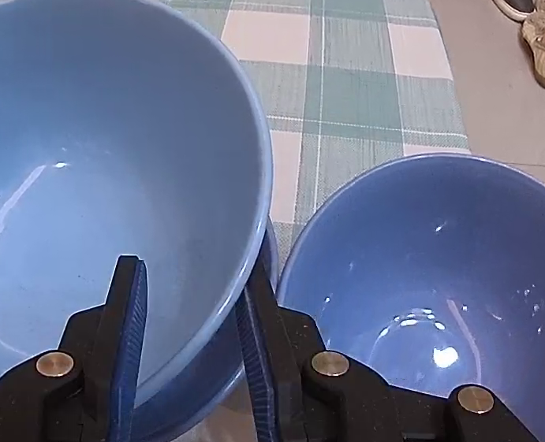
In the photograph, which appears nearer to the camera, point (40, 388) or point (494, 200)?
point (40, 388)

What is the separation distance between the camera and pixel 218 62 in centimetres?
15.4

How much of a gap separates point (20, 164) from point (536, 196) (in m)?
0.27

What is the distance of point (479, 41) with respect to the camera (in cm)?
124.8

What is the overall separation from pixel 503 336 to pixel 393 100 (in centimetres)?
22.3

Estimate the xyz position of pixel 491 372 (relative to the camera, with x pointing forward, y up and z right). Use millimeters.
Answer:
(256, -92, 132)

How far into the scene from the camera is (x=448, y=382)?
25.7 centimetres

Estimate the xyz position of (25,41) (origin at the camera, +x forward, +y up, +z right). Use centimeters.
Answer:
(17.5, 7.5, -10.4)

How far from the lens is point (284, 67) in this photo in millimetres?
416

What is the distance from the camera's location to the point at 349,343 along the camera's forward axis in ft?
0.82

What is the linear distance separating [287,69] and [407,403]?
0.38m

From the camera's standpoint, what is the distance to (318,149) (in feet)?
1.20

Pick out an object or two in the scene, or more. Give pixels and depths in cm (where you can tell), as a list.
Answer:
- large light-blue bowl (40, 193): 19.9 cm
- darker blue bowl (214, 390)

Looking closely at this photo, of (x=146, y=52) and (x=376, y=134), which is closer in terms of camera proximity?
(x=146, y=52)

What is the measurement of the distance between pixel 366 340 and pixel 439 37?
336 mm

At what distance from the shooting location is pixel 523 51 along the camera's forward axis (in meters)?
1.23

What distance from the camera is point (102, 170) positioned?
0.20 metres

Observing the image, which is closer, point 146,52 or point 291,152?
point 146,52
